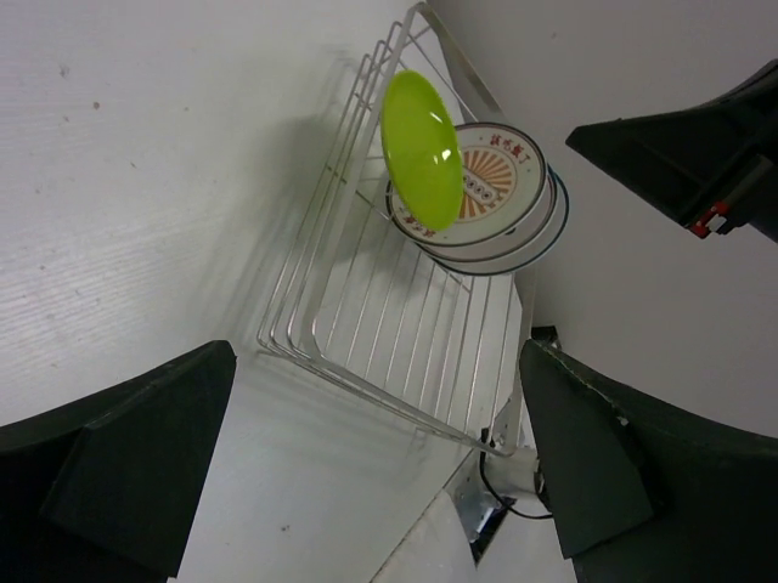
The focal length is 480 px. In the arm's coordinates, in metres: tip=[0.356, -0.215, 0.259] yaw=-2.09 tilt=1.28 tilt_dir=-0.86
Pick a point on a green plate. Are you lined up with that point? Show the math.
Green plate: at (422, 154)
Going straight down, the gripper lands at: (100, 385)
Error right in the picture ≈ 0.217 m
Error up in the picture ≈ 0.222 m
Picture right, in the arm's axes = (cos(yaw), sin(yaw)) = (cos(-2.09), sin(-2.09)) = (-0.496, -0.868)
Picture up, in the arm's axes = (-sin(yaw), cos(yaw)) = (0.868, -0.496)
Move = error right · picture right + error up · picture up = 0.217 · (-0.496, -0.868) + 0.222 · (0.868, -0.496) = (0.085, -0.298) m
New position = tip + move = (0.356, -0.215) + (0.085, -0.298) = (0.441, -0.513) m
Length of the move = √(0.085² + (-0.298)²) = 0.310 m
Lined up (within 0.02 m)? 0.310 ≥ 0.02, so no
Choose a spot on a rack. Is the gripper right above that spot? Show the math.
Rack: at (419, 339)
Going straight down, the gripper lands at: (100, 385)
Error right in the picture ≈ 0.345 m
Error up in the picture ≈ 0.070 m
Picture right, in the arm's axes = (cos(yaw), sin(yaw)) = (cos(-2.09), sin(-2.09)) = (-0.496, -0.868)
Picture up, in the arm's axes = (-sin(yaw), cos(yaw)) = (0.868, -0.496)
Move = error right · picture right + error up · picture up = 0.345 · (-0.496, -0.868) + 0.070 · (0.868, -0.496) = (-0.110, -0.334) m
New position = tip + move = (0.356, -0.215) + (-0.110, -0.334) = (0.246, -0.549) m
Length of the move = √((-0.110)² + (-0.334)²) = 0.352 m
Lined up (within 0.02 m)? 0.352 ≥ 0.02, so no
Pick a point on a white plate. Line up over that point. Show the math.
White plate: at (503, 163)
Going straight down, the gripper lands at: (100, 385)
Error right in the picture ≈ 0.334 m
Error up in the picture ≈ 0.253 m
Picture right, in the arm's axes = (cos(yaw), sin(yaw)) = (cos(-2.09), sin(-2.09)) = (-0.496, -0.868)
Picture up, in the arm's axes = (-sin(yaw), cos(yaw)) = (0.868, -0.496)
Move = error right · picture right + error up · picture up = 0.334 · (-0.496, -0.868) + 0.253 · (0.868, -0.496) = (0.054, -0.415) m
New position = tip + move = (0.356, -0.215) + (0.054, -0.415) = (0.410, -0.630) m
Length of the move = √(0.054² + (-0.415)²) = 0.418 m
Lined up to begin with (within 0.02 m)? 0.418 ≥ 0.02, so no
